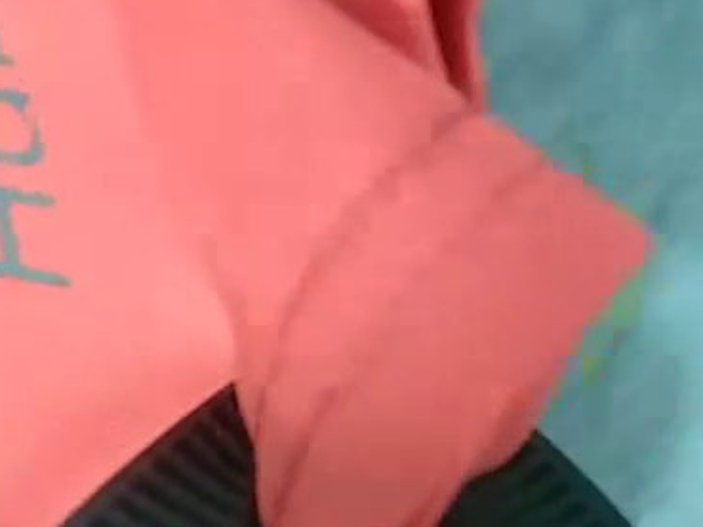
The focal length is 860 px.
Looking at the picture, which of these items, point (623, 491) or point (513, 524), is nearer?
point (513, 524)

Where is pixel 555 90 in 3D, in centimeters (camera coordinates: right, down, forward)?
(3.1, -2.6, 12.7)

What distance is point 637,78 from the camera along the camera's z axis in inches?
4.92

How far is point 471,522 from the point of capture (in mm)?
96

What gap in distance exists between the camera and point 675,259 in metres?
0.14

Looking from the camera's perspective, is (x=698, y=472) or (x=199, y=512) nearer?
(x=199, y=512)

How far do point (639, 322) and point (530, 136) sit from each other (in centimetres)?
3.8

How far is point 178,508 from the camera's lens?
9.8 centimetres

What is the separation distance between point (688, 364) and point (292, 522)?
0.255ft

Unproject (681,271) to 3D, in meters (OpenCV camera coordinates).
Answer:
(0.054, 0.001, 0.138)

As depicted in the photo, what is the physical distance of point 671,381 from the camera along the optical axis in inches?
5.77

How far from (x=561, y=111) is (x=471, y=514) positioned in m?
0.06

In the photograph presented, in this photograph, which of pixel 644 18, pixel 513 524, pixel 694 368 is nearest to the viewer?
pixel 513 524

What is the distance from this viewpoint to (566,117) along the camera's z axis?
0.13 meters

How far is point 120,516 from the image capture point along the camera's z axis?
0.310ft

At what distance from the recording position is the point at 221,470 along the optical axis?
0.11m

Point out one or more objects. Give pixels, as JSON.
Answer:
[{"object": "red shirt", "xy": [77, 160]}]

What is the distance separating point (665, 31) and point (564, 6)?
0.01 meters
